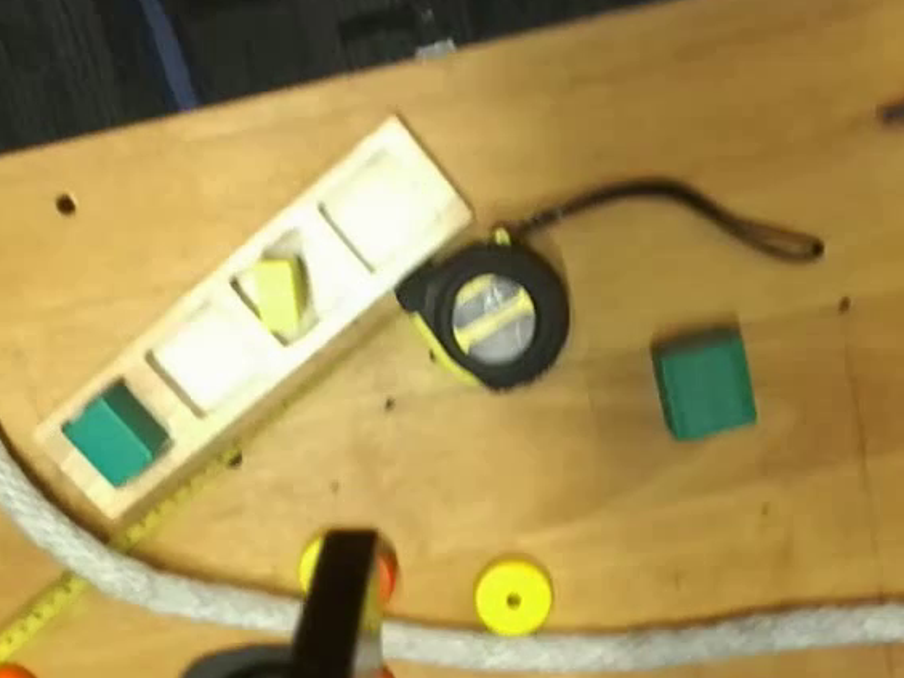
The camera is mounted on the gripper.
To stack the green cube near <704, 383> on top of the tape measure, which way across the picture must the green cube near <704, 383> be moved, left or right?
a) right
b) left
Answer: b)
If this photo were rotated 90 degrees counterclockwise, would the tape measure be below or above the green cube near <704, 383>?
a) above
b) below
Answer: b)
If a marble started at the yellow block near <281, 298> and rolled straight toward the right edge of the photo, would it cross the photo's centre line?
a) no
b) yes
Answer: b)
Dragging the green block near <117, 435> to the right in the image: toward the centre or away from the centre?
a) toward the centre
b) away from the centre
Answer: a)
Sweeping a sheet leftward across the whole view, which ends up covered first: the yellow block near <281, 298> or the green block near <117, 435>?
a) the yellow block
b) the green block
Answer: a)
